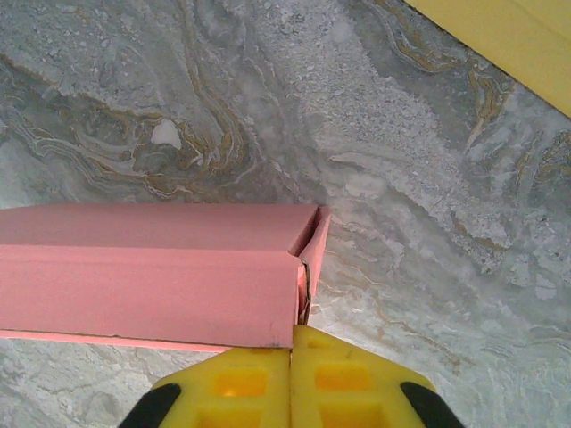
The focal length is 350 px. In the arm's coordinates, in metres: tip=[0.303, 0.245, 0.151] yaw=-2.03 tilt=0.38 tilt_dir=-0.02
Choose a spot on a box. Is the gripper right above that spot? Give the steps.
Box: at (199, 276)
Where the gripper would land: (323, 248)
Gap right in the picture ≈ -0.021 m
Gap up in the picture ≈ 0.021 m, ignoring height (the point only appears below the landing spot because of the viewpoint)
Picture right, in the arm's axes = (cos(yaw), sin(yaw)) = (cos(-2.03), sin(-2.03)) = (-0.443, -0.896)
Picture up, in the arm's axes = (-sin(yaw), cos(yaw)) = (0.896, -0.443)
Move = gap right × picture right + gap up × picture up = -0.021 × (-0.443, -0.896) + 0.021 × (0.896, -0.443) = (0.028, 0.010) m
New position = tip + move = (0.303, 0.245) + (0.028, 0.010) = (0.331, 0.255) m
Distance to move = √(0.028² + 0.010²) = 0.030 m
Lined up (within 0.02 m)? 0.030 ≥ 0.02, so no
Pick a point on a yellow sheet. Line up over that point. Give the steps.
Yellow sheet: at (522, 35)
Where the gripper would land: (323, 248)
Gap right in the picture ≈ 0.107 m
Gap up in the picture ≈ 0.120 m
Picture right, in the arm's axes = (cos(yaw), sin(yaw)) = (cos(-2.03), sin(-2.03)) = (-0.443, -0.896)
Picture up, in the arm's axes = (-sin(yaw), cos(yaw)) = (0.896, -0.443)
Move = gap right × picture right + gap up × picture up = 0.107 × (-0.443, -0.896) + 0.120 × (0.896, -0.443) = (0.060, -0.149) m
New position = tip + move = (0.303, 0.245) + (0.060, -0.149) = (0.363, 0.096) m
Distance to move = √(0.060² + (-0.149)²) = 0.161 m
Lined up before the move (within 0.02 m)? 0.161 ≥ 0.02, so no
